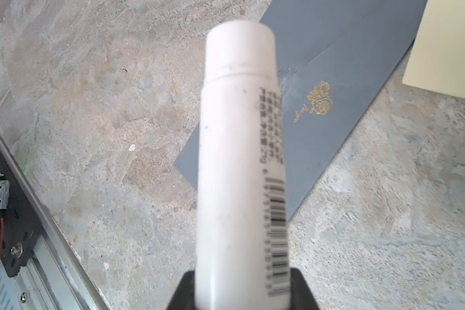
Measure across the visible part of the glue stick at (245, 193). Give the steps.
Physical span: about 2.4 cm
Edges: (197, 193), (285, 193)
Span in the image = 285 - 197 = 88 px
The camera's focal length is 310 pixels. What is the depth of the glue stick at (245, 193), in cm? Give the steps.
Depth = focal length * physical span / span in the image = 310 * 2.4 / 88 = 8.5 cm
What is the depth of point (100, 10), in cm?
39.9
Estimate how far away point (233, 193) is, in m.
0.08
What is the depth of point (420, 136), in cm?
19.3
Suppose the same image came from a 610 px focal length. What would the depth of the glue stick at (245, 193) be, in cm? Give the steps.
Depth = focal length * physical span / span in the image = 610 * 2.4 / 88 = 16.6 cm
